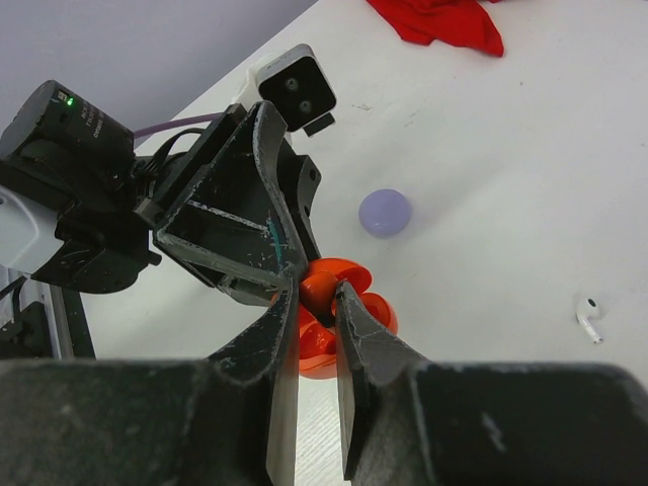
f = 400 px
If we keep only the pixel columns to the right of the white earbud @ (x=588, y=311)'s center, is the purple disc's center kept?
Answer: no
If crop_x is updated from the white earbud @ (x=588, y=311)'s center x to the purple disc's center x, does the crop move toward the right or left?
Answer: left
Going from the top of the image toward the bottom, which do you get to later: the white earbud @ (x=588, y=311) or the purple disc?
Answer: the white earbud
